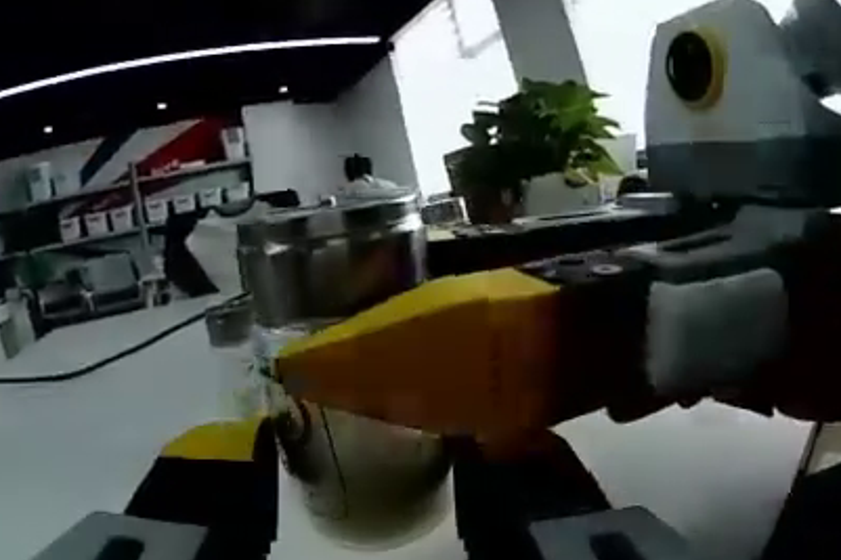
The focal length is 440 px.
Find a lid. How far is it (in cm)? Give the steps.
Location: (389, 212)
Edges: (240, 233), (416, 207)
Size in the image = sqrt((416 - 240)**2 + (233 - 207)**2) = 178 px
Physical size ~ 3.7 cm
Depth = focal length * physical size / size in the image = 440 * 3.7 / 178 = 9.1 cm
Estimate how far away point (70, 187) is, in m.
4.383
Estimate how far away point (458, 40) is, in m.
3.493
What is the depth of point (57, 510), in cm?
16.2
